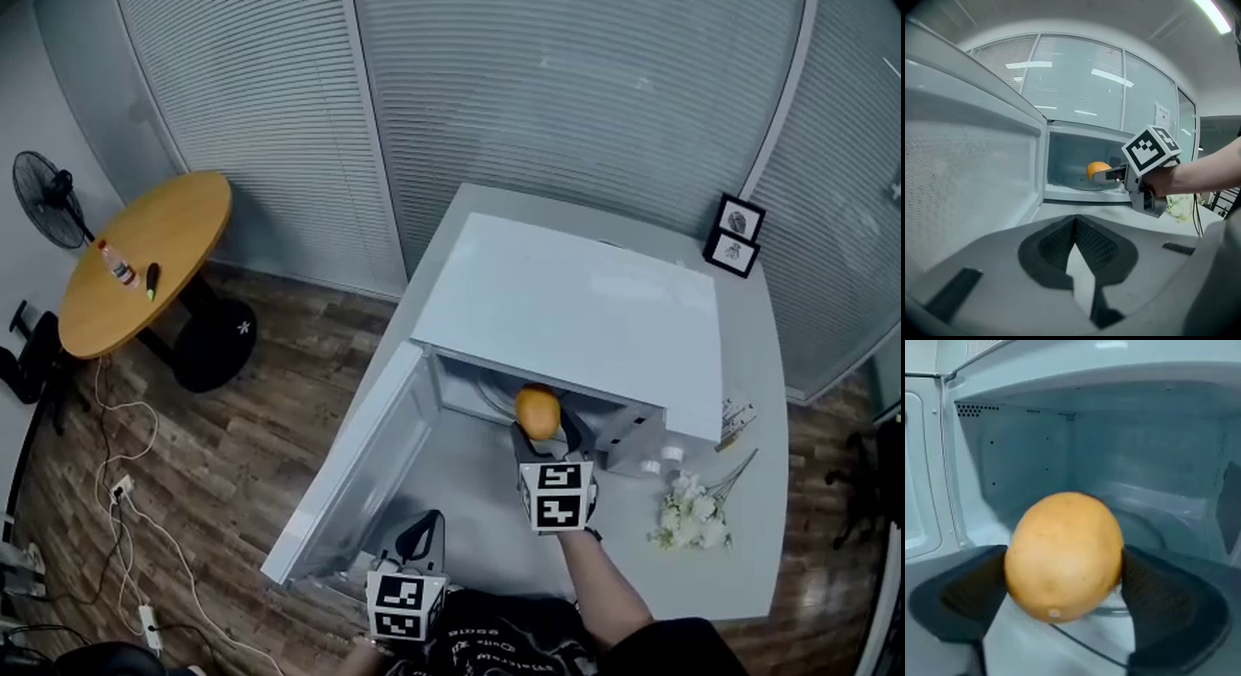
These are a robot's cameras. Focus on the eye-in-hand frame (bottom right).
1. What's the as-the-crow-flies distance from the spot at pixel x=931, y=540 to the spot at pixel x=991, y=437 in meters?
0.158 m
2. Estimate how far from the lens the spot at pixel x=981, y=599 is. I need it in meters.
0.073 m
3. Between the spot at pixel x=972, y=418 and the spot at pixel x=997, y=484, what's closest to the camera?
the spot at pixel x=972, y=418
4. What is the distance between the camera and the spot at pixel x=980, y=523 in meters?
0.239 m
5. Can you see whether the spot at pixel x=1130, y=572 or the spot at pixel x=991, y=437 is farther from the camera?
the spot at pixel x=991, y=437
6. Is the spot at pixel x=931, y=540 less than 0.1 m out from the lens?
no
